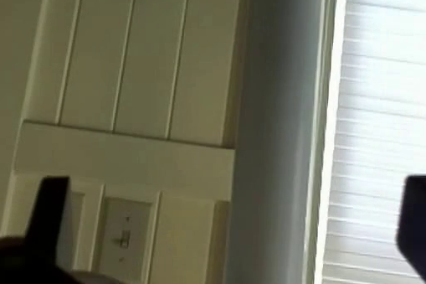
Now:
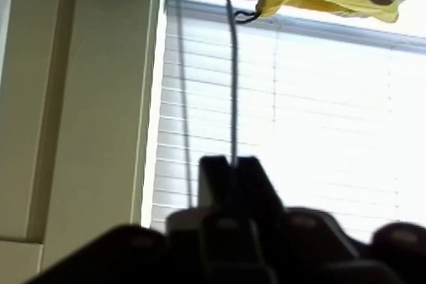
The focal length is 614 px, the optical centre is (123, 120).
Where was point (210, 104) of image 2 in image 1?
[390, 27]
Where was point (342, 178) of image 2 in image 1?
out of view
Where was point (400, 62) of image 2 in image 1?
out of view
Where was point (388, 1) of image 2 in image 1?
out of view
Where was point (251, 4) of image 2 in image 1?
out of view
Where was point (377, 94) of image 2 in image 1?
out of view
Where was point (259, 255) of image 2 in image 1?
on the gripper
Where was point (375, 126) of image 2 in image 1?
out of view
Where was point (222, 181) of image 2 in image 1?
on the gripper
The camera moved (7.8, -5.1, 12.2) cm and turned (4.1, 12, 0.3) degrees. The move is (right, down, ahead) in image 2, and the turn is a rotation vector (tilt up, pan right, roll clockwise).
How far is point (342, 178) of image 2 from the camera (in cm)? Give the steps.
In image 1: out of view, so can't triangulate
Depth ≈ 88.7 cm
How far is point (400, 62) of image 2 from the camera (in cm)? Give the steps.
In image 1: out of view, so can't triangulate
Depth ≈ 95.4 cm
